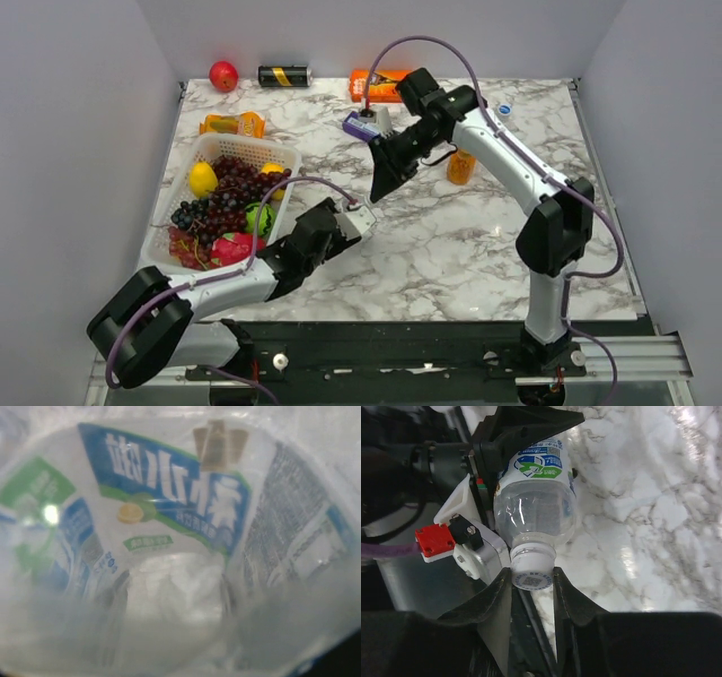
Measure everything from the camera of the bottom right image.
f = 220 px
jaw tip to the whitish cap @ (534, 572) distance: 1.4 centimetres
